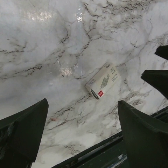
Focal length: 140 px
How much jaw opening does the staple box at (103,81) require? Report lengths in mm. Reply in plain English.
The width of the staple box at (103,81) is 34 mm.

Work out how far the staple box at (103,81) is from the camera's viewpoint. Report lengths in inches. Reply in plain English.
From the viewpoint of this photo, the staple box at (103,81) is 8.5 in away.

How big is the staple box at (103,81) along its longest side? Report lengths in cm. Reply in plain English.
In real life, the staple box at (103,81) is about 6.0 cm long.

